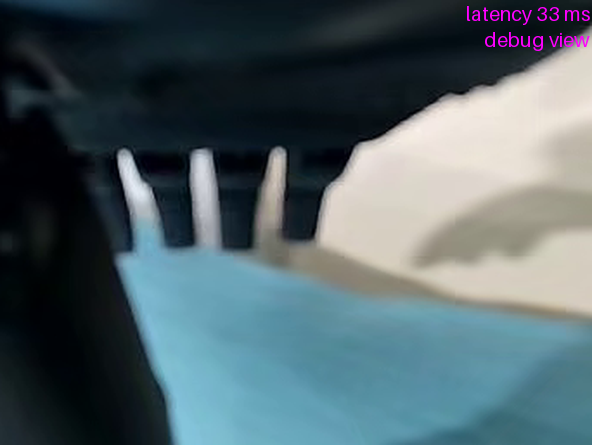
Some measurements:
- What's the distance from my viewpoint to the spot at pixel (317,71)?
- 6 cm
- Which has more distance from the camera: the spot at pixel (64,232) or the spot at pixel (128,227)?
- the spot at pixel (128,227)
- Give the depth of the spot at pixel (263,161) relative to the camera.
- 12 cm
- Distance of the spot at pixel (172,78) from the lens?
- 6 cm
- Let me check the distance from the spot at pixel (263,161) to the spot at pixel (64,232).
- 6 cm
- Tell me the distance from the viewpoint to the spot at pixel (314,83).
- 7 cm
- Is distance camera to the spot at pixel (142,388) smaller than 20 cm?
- yep
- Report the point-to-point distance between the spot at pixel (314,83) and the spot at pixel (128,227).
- 8 cm
